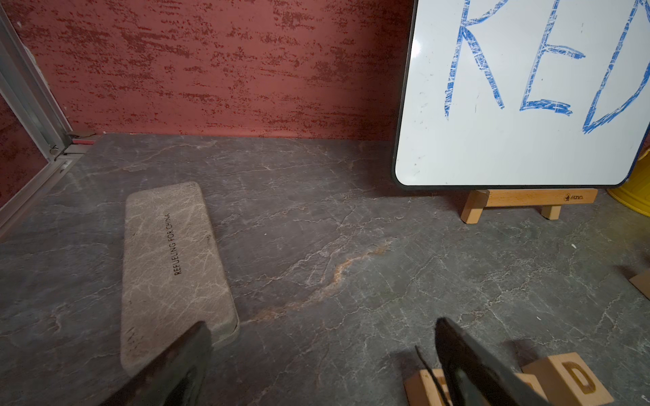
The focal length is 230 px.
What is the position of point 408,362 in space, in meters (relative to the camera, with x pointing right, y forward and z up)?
(0.070, 0.186, -0.123)

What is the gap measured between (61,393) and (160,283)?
7.7cm

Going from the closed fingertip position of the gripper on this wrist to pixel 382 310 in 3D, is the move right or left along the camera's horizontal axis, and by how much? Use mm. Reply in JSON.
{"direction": "right", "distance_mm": 56}

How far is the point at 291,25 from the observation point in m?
0.346

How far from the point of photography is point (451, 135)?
0.264 m

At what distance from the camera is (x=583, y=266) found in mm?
295

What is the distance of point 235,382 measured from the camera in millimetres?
160

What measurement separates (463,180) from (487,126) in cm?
6.4

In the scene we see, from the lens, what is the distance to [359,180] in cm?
36.0

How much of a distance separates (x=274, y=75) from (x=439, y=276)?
371 millimetres

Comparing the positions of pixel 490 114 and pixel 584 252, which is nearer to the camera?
pixel 490 114

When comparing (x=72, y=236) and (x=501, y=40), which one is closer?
(x=72, y=236)

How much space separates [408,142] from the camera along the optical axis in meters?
0.253

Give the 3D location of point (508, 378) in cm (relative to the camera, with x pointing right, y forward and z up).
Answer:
(5.2, 6.3, -4.6)

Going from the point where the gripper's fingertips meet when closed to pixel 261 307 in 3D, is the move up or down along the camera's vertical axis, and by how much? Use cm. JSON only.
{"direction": "down", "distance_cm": 3.6}

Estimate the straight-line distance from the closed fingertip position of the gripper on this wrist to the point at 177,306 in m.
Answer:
0.119

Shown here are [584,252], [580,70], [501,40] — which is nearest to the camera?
[501,40]

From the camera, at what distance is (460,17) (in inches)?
9.02

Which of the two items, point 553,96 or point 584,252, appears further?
point 584,252

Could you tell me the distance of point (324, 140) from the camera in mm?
437

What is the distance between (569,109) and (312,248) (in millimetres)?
370

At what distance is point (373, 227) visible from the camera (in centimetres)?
28.9

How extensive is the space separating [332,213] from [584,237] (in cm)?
38.3

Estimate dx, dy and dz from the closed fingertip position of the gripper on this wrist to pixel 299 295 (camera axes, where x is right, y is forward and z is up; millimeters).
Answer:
(-21, 117, -32)

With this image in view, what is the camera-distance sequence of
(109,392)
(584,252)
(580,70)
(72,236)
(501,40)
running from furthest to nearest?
(584,252), (580,70), (501,40), (72,236), (109,392)

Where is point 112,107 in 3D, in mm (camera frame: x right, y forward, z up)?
(-332, 361, 140)
